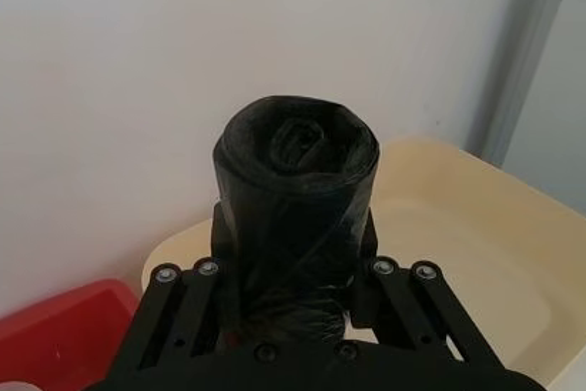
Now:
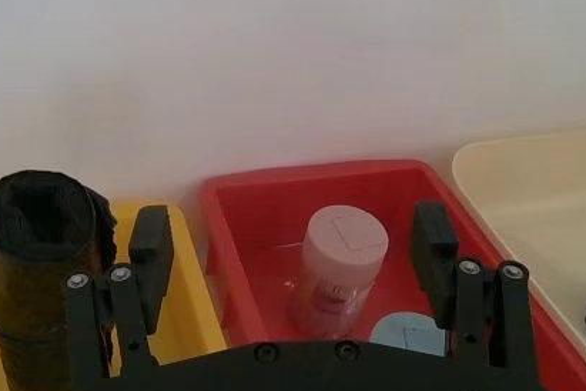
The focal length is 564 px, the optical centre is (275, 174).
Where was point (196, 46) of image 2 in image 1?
out of view
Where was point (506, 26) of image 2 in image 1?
[153, 120]
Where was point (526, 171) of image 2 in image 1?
hidden
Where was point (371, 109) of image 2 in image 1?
[24, 249]
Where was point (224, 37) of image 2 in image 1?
out of view
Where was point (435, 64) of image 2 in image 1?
[84, 182]
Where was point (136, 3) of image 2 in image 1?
out of view
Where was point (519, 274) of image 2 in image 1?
on the gripper
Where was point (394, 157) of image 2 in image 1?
[83, 281]
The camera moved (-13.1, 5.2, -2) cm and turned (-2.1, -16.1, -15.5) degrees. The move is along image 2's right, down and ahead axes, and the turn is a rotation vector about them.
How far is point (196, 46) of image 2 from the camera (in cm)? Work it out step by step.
In image 1: out of view, so can't triangulate
Estimated depth: about 32.0 cm
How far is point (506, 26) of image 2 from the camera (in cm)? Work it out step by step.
In image 1: (153, 120)
Lens distortion: small
Without the rotation = (153, 120) rotated by (2.1, 16.1, 15.5) degrees = (333, 91)
Shift in x = 333 - 506 = -173 px
Pixels from centre = 333 - 275 = 58 px
Depth = (focal length * move right - pixels from centre * move ahead) / shift = (564 * (-13.1) - 58 * (-2)) / (-173) = (-7388.4 - (-116)) / (-173) = -7272.4 / (-173) = 42.0 cm
